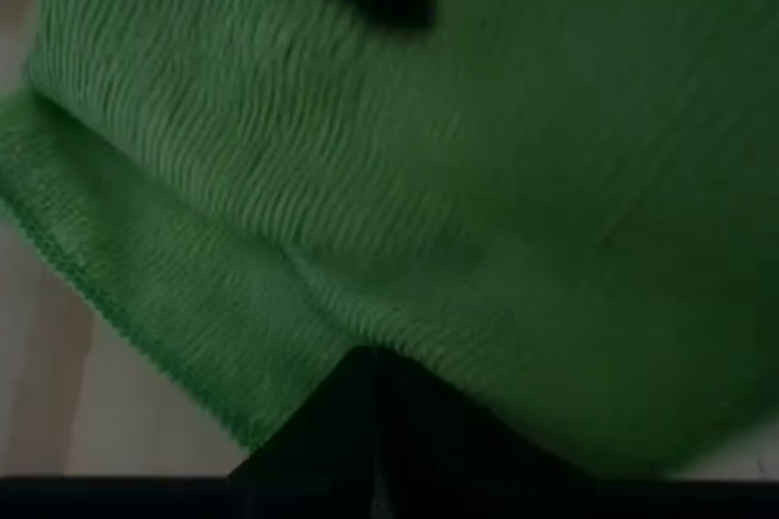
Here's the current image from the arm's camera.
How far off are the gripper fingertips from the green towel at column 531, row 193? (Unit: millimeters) about 46 mm
